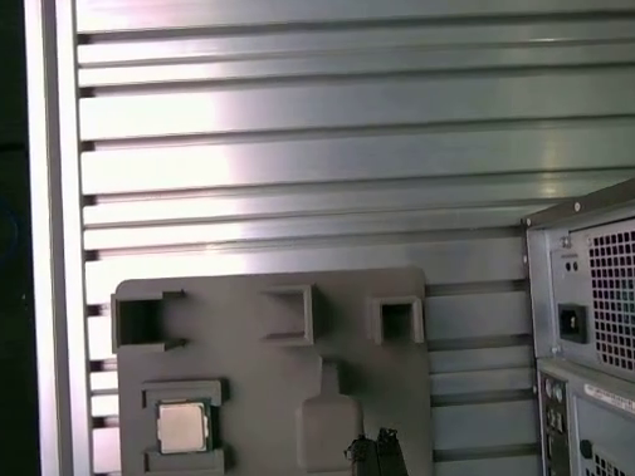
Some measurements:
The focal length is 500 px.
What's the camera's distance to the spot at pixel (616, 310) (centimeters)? The spot at pixel (616, 310) sits about 26.0 centimeters away.
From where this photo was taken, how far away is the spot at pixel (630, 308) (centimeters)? The spot at pixel (630, 308) sits about 24.8 centimeters away.
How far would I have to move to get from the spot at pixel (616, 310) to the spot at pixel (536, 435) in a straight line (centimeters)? I get 13.2 centimeters.
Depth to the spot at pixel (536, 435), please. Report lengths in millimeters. The camera is 342 millimeters from the spot at pixel (536, 435).
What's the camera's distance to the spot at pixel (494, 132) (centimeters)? Its depth is about 36.5 centimeters.
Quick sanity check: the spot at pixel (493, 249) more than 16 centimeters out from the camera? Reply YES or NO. YES.
